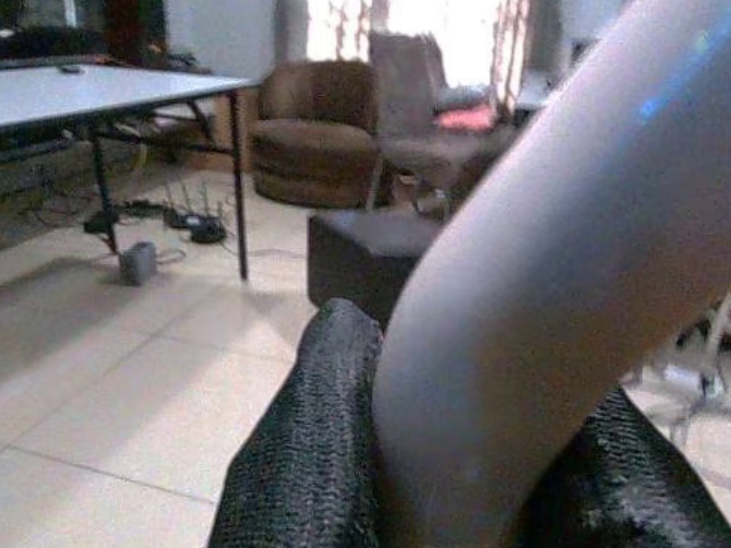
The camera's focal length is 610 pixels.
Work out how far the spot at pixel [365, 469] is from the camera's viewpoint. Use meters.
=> about 0.061 meters
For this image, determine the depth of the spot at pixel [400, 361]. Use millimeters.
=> about 64 millimeters
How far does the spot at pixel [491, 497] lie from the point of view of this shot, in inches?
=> about 2.5 inches
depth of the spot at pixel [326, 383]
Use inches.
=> about 2.8 inches
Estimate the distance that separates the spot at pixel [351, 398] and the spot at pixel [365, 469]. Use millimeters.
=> about 9 millimeters
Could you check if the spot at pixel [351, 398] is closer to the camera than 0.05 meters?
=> no
